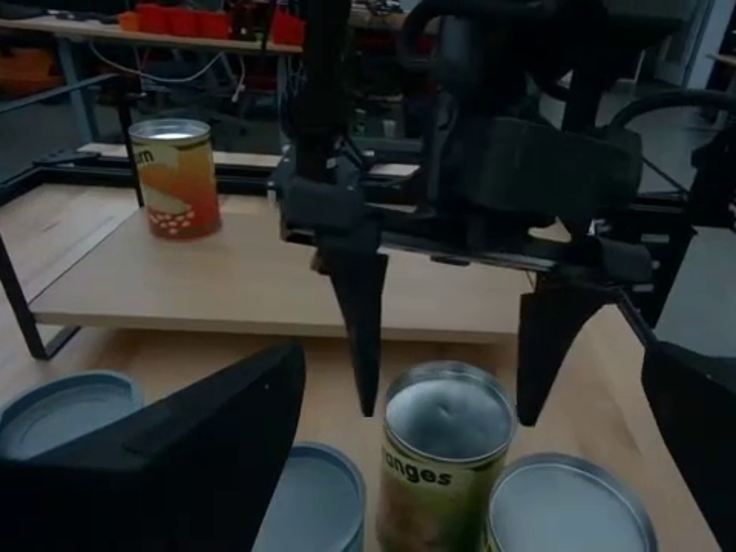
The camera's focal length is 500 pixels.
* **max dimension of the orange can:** 0.109m
